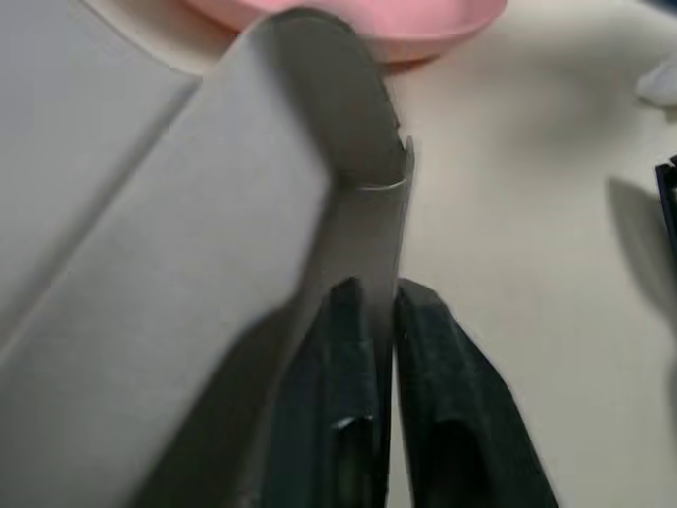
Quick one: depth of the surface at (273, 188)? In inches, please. 4.3 in
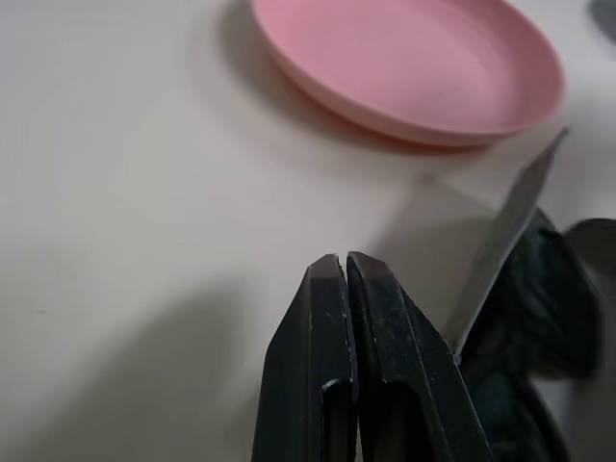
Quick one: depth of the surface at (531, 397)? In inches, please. 5.1 in
